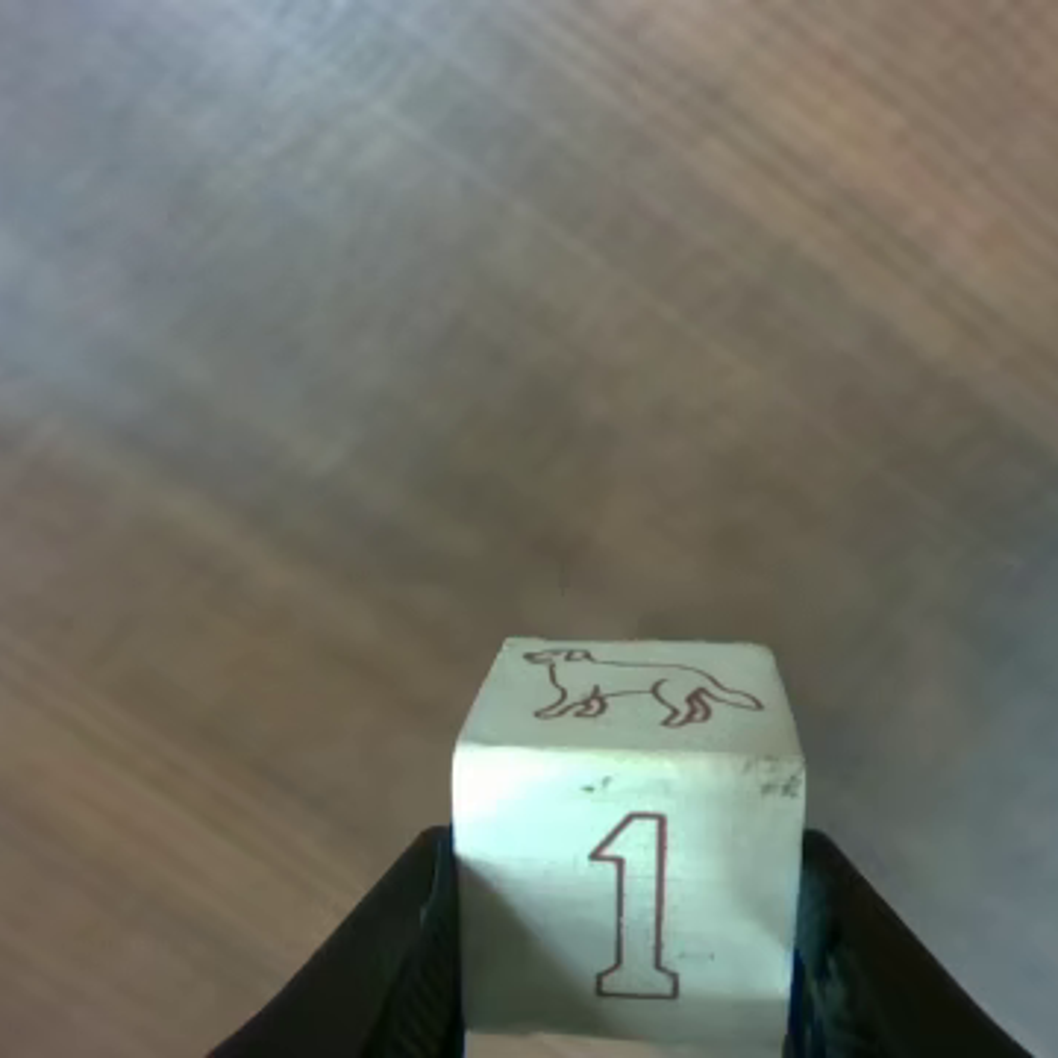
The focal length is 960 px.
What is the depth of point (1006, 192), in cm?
12.2
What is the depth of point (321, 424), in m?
0.137
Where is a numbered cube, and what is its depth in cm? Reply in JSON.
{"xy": [627, 750], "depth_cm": 8.6}
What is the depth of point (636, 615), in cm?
14.3
